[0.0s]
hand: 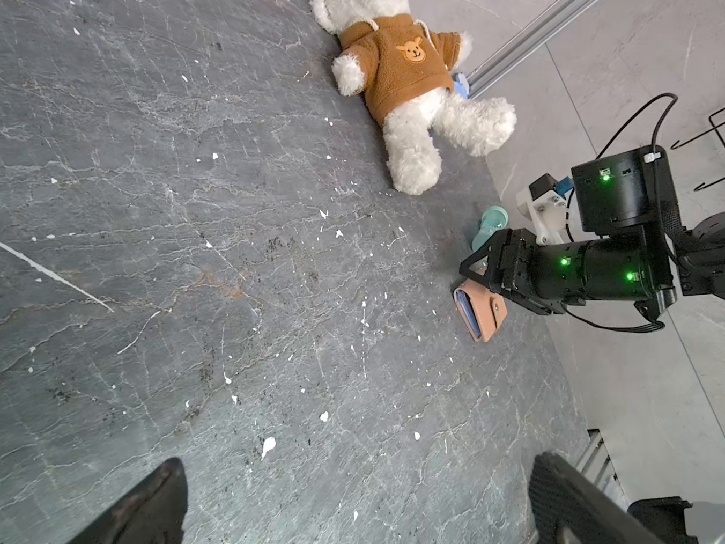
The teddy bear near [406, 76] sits 45.6 cm from the camera.
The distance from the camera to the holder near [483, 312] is 51.4 cm.
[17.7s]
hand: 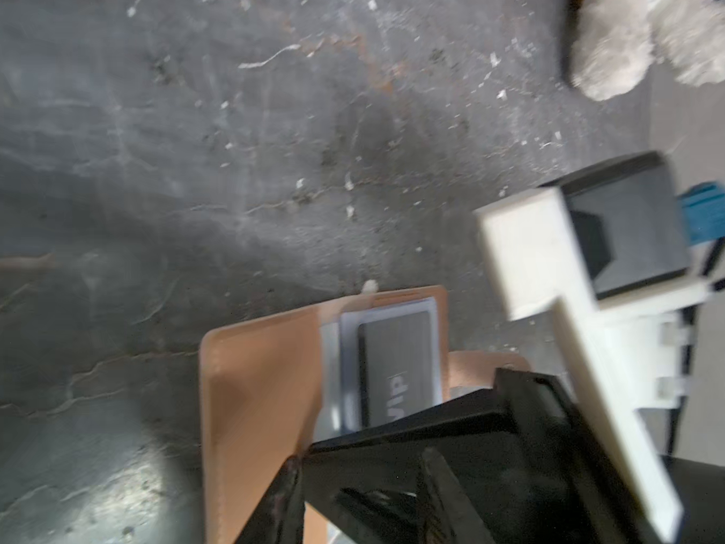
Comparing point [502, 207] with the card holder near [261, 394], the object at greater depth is the card holder near [261, 394].
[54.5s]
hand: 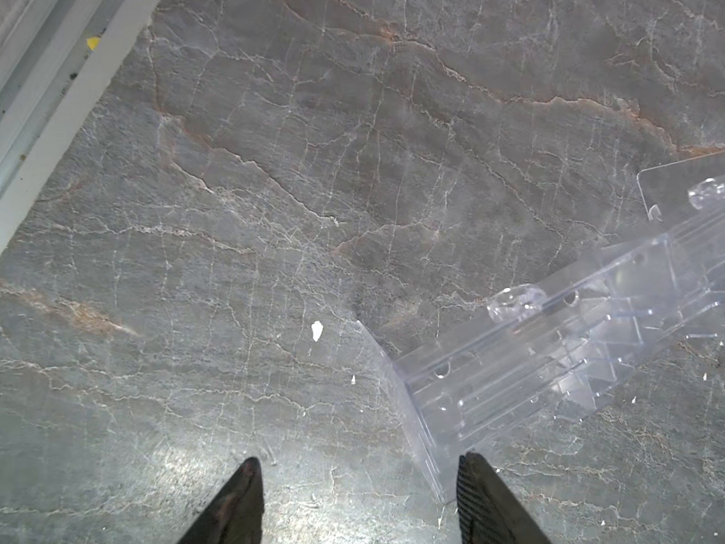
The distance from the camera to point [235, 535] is 7.4 cm.
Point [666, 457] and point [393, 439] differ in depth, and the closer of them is point [393, 439].
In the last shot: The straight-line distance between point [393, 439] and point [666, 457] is 19.4 cm.
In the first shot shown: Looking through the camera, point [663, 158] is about 29.4 cm away.
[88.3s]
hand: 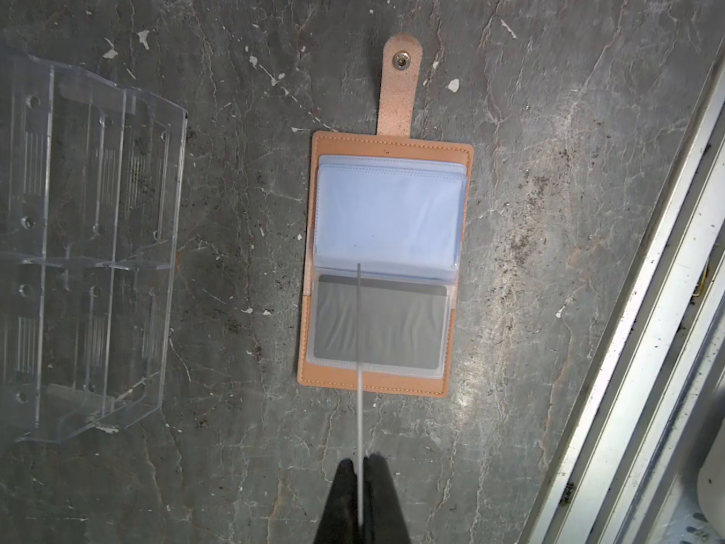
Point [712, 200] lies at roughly 23.5 cm from the camera.
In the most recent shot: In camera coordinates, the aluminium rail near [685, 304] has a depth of 24.3 cm.
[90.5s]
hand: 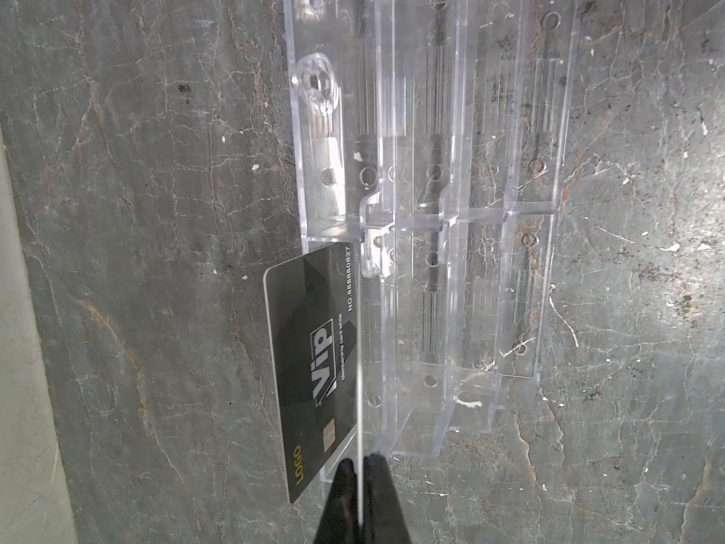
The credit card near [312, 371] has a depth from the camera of 13.6 cm.
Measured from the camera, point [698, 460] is 20.5 cm away.
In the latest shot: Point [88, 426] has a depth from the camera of 35.5 cm.
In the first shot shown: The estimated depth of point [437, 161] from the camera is 43.8 cm.
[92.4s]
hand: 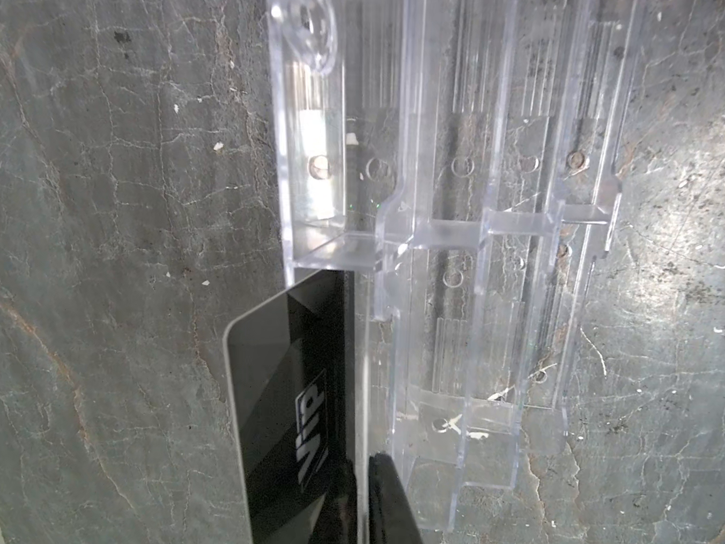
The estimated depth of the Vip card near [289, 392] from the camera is 8.8 cm.
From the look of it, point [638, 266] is 16.0 cm from the camera.
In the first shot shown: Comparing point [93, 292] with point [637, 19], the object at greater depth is point [637, 19].
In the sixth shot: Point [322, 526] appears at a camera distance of 6.9 cm.
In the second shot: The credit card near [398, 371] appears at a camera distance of 18.5 cm.
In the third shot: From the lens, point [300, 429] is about 20.2 cm away.
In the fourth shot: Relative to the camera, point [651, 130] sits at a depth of 23.2 cm.
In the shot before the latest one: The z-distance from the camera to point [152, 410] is 32.3 cm.
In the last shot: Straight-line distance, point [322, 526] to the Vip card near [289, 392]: 2.8 cm.
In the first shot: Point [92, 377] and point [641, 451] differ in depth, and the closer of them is point [92, 377].
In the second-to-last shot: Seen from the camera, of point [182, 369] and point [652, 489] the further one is point [182, 369].
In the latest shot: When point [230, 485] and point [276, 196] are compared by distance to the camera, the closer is point [276, 196].
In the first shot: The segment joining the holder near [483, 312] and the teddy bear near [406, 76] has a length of 31.2 cm.
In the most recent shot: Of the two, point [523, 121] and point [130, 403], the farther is point [130, 403].
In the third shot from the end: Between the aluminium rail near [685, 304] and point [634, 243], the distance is 5.3 cm.
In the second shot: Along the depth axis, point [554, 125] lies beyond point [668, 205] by 26.7 cm.
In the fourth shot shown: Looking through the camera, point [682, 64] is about 22.7 cm away.
